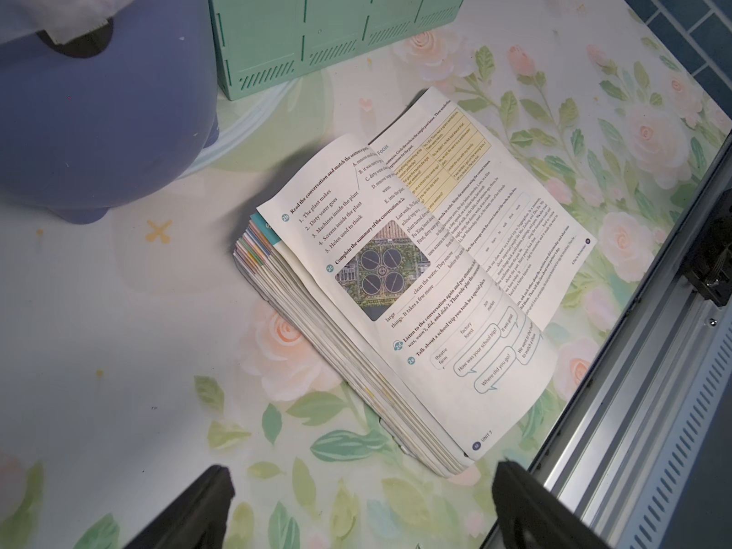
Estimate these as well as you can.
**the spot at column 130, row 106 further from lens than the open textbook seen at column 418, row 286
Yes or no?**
no

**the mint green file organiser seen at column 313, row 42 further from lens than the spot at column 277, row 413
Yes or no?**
yes

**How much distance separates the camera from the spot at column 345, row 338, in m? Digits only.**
0.241

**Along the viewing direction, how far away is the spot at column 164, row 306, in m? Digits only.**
0.237

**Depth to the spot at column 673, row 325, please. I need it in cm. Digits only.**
36.5

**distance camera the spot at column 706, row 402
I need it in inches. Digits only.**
13.7

